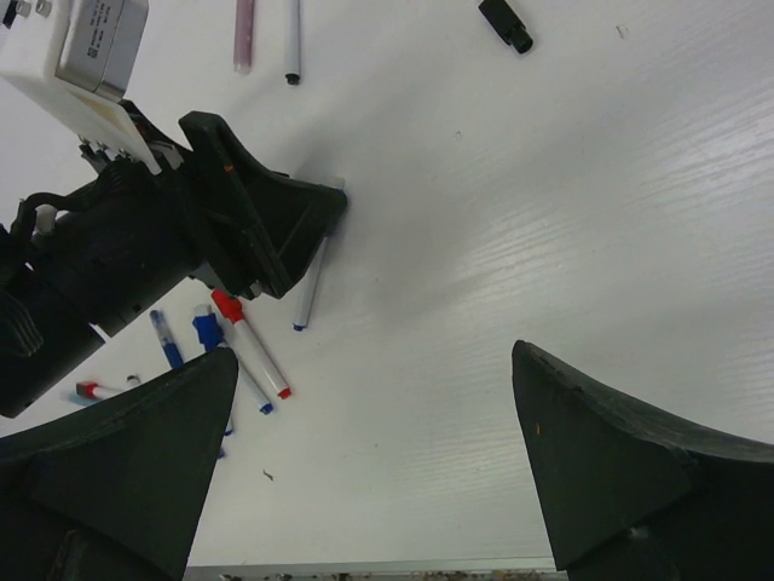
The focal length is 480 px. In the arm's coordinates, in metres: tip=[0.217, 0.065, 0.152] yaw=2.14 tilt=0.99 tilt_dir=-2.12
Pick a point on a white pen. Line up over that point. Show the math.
White pen: at (294, 67)
Where the gripper would land: (516, 322)
Gap right in the image ≈ -0.149 m
Gap up in the image ≈ 0.171 m
Image right, in the arm's axes = (cos(yaw), sin(yaw)) = (cos(2.14), sin(2.14)) = (-0.539, 0.842)
Image up, in the arm's axes = (-sin(yaw), cos(yaw)) = (-0.842, -0.539)
Move = gap right × image right + gap up × image up = -0.149 × (-0.539, 0.842) + 0.171 × (-0.842, -0.539) = (-0.064, -0.218) m
Goal = tip + move = (0.217, 0.065) + (-0.064, -0.218) = (0.153, -0.153) m
Distance to move = √((-0.064)² + (-0.218)²) = 0.227 m
Lined up already (within 0.02 m)? 0.227 ≥ 0.02, so no
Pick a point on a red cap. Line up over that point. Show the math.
Red cap: at (230, 308)
Where the gripper would land: (516, 322)
Gap right in the image ≈ -0.224 m
Gap up in the image ≈ 0.004 m
Image right, in the arm's axes = (cos(yaw), sin(yaw)) = (cos(2.14), sin(2.14)) = (-0.539, 0.842)
Image up, in the arm's axes = (-sin(yaw), cos(yaw)) = (-0.842, -0.539)
Move = gap right × image right + gap up × image up = -0.224 × (-0.539, 0.842) + 0.004 × (-0.842, -0.539) = (0.117, -0.191) m
Goal = tip + move = (0.217, 0.065) + (0.117, -0.191) = (0.334, -0.126) m
Distance to move = √(0.117² + (-0.191)²) = 0.224 m
Lined up already (within 0.02 m)? 0.224 ≥ 0.02, so no
